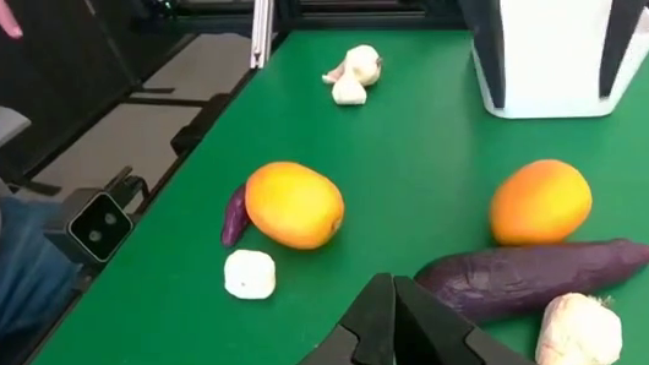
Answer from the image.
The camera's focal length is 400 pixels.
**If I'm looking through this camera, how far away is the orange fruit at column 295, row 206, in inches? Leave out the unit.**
10.5

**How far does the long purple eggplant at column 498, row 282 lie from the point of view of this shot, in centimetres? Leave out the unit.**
22.4

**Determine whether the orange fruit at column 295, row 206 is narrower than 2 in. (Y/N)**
N.

